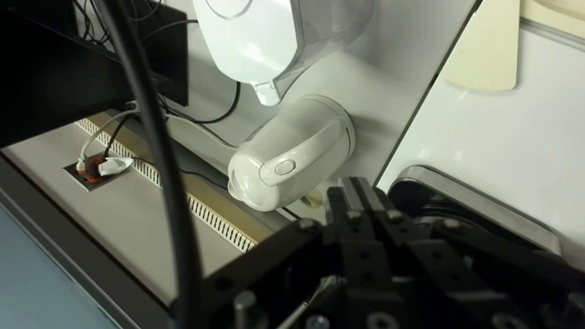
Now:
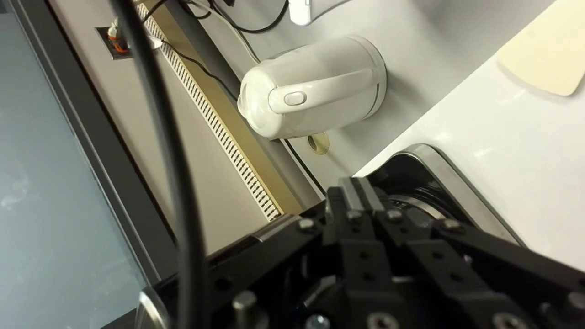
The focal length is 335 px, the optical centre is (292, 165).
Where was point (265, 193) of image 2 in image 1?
hidden
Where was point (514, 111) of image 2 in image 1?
[475, 113]
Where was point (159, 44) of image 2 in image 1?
[130, 161]
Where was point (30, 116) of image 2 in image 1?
[20, 276]
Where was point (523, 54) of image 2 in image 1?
[462, 67]
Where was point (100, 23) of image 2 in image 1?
[66, 162]
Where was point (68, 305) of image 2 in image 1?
out of view
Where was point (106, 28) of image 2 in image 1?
[74, 165]
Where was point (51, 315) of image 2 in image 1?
out of view
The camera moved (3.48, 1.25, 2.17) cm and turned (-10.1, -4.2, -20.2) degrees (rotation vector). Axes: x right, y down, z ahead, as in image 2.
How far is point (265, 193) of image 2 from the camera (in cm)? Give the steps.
In image 1: hidden, so can't triangulate
Depth ≈ 73.6 cm
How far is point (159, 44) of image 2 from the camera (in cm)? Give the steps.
In image 1: (130, 161)
Lens distortion: small
Corrected for the turn = (130, 161) rotated by (10.1, 4.2, 20.2) degrees = (176, 51)
Parallax in x = 176 − 159 = 17 px
Pixels from centre = 176 − 292 = -116 px
Depth = (focal length × move right − pixels from centre × move ahead) / parallax = (335 × 3.48 − (-116) × 2.17) / 17 = (1165.8 − (-251.72)) / 17 = 1417.52 / 17 = 83.4 cm
